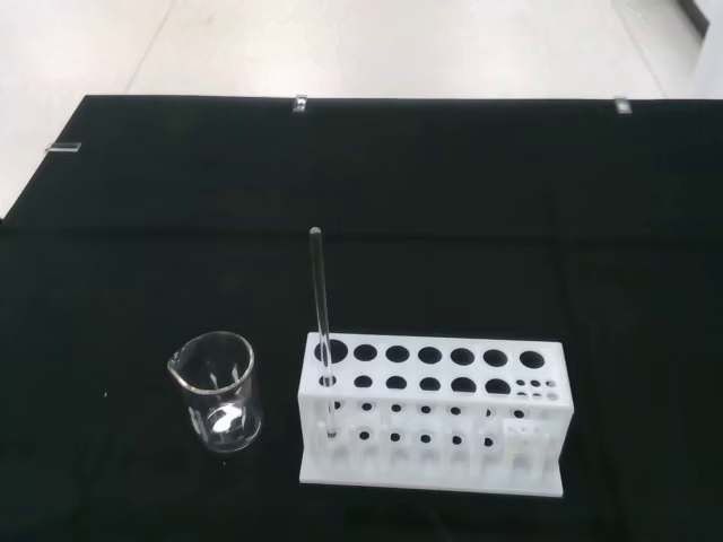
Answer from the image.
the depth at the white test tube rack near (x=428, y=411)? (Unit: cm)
Looks like 59.9 cm.

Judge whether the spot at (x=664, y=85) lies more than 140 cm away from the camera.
yes

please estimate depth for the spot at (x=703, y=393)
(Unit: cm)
Close to 68.1 cm.

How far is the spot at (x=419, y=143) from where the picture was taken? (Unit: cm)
Depth: 100.6 cm.

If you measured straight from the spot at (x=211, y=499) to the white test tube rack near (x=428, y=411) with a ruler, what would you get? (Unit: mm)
About 204 mm.

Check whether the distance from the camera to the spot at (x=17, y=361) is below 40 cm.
no

